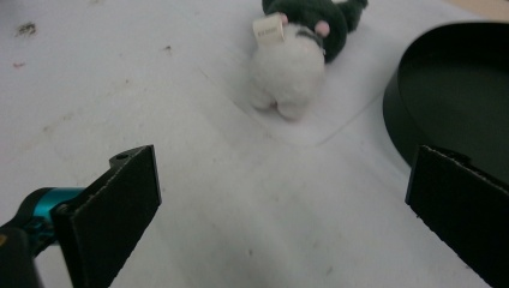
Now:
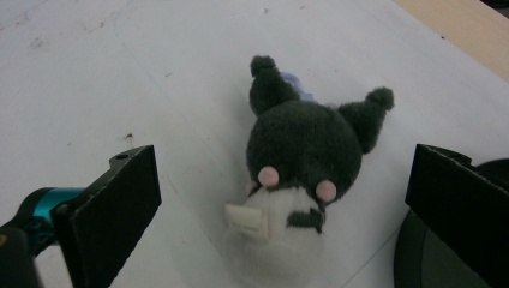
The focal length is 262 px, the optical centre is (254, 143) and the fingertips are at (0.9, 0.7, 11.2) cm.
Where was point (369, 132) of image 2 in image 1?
[351, 19]
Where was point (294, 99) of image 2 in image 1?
out of view
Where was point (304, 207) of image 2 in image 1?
[307, 31]
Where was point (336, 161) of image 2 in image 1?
[328, 16]
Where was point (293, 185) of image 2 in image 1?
[298, 23]
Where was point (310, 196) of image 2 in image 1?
[311, 30]
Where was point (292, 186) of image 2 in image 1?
[297, 24]
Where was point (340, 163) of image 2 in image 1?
[331, 19]
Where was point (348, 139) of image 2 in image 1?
[336, 10]
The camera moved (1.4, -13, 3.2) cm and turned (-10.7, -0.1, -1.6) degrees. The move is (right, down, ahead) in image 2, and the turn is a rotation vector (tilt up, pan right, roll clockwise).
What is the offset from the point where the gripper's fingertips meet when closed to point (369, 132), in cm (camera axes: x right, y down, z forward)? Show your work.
Match in image 1: (351, 19)
Lens distortion: small
Corrected for the turn = (351, 19) rotated by (10.7, 0.1, 1.6) degrees = (367, -44)
Shift in y = -44 − 132 = -176 px
Pixels from centre = -44 − 143 = -187 px
Depth = (focal length × move down − pixels from centre × move ahead) / shift = (262 × (-13) − (-187) × 3.2) / (-176) = (-3406 − (-598.4)) / (-176) = -2807.6 / (-176) = 16.0 cm
Right of the camera = (x − centre x) × depth / focal length = (369 − 254) × 16.0 / 262 = 7.0 cm
Down from the camera = (y − centre y) × depth / focal length = (132 − 143) × 16.0 / 262 = -0.7 cm
Offset = (right, down, depth) − fingertips = (7.0, -0.7, 16.0) − (0.9, 0.7, 11.2) = (6.1, -1.4, 4.8) cm
Between the fingers? no
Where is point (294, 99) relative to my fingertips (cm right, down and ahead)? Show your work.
Match in image 1: out of view, so can't triangulate
Estimated depth ≈ 15.0 cm
Right of the camera = (x − centre x) × depth / focal length = (294 − 254) × 15.0 / 262 = 2.3 cm
Down from the camera = (y − centre y) × depth / focal length = (99 − 143) × 15.0 / 262 = -2.5 cm
Offset = (right, down, depth) − fingertips = (2.3, -2.5, 15.0) − (0.9, 0.7, 11.2) = (1.4, -3.2, 3.8) cm
Between the fingers? no
